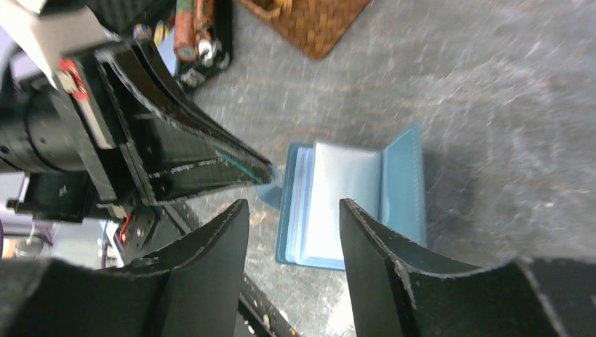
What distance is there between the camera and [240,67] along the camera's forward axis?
421 millimetres

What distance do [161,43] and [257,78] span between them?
265 millimetres

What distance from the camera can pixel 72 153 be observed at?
18.1 cm

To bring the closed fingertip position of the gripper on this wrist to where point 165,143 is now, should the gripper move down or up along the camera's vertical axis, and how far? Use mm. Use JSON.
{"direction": "up", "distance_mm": 34}

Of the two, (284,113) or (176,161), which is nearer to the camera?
(176,161)

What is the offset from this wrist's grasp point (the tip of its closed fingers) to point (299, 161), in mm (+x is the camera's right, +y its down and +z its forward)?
(4, -24, 105)

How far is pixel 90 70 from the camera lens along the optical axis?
0.15 metres

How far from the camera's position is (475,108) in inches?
8.92

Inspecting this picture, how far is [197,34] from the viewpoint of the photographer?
1.439 feet

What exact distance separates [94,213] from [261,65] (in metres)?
0.34

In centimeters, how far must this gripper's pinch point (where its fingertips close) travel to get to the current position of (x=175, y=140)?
9.6

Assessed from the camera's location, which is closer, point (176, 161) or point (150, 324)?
point (150, 324)

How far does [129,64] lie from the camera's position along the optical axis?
6.47 inches

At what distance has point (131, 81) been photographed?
0.16 metres

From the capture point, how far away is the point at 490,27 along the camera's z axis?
0.23 m

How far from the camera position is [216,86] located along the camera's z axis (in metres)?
0.45

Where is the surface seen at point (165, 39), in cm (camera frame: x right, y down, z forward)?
(-22.5, -22.4, 51.8)

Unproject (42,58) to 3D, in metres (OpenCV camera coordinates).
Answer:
(-0.125, -0.055, 0.148)

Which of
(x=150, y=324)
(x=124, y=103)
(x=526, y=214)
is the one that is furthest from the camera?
(x=526, y=214)

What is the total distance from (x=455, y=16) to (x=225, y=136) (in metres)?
0.21

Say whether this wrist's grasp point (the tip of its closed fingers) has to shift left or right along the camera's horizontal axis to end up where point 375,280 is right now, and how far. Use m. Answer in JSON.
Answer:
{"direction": "right", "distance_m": 0.022}

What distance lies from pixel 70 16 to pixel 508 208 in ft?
0.93

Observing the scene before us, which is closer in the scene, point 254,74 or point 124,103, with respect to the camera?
point 124,103

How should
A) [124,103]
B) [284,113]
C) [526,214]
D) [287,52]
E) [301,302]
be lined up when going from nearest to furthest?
1. [124,103]
2. [526,214]
3. [301,302]
4. [284,113]
5. [287,52]

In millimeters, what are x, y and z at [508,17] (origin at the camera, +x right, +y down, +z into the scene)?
(161, -116, 228)

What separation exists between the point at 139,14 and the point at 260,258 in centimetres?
53.5

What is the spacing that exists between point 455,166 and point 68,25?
10.20 inches
